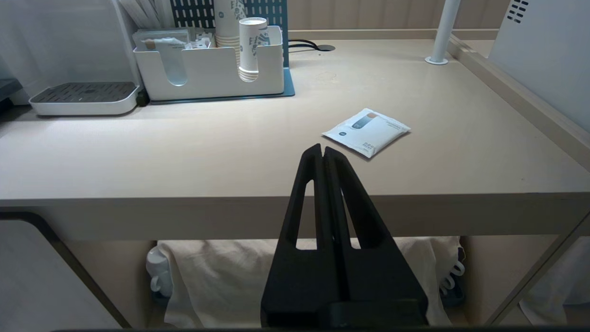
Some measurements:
**Along the viewing direction, how far away is the spot at (177, 319)?
1: 75 cm
2: 9 cm
3: 18 cm
4: 37 cm**
1

**What's the depth of the spot at (372, 78) in this frame?
1: 72 cm
2: 104 cm**
1

**From this vantage point, how far off is the spot at (505, 260)?
1: 126 cm
2: 31 cm
3: 62 cm**
3

**Along the optical axis, what's the offset from the spot at (460, 234) to the spot at (360, 93)?
1: 27 cm
2: 58 cm
3: 19 cm
4: 40 cm**
3

**Of the spot at (248, 47) and the spot at (44, 201), which has the smaller depth?
1: the spot at (248, 47)
2: the spot at (44, 201)**
2

**Determine the distance from the spot at (372, 78) to the spot at (360, 93).
1: 14 cm
2: 9 cm**
2

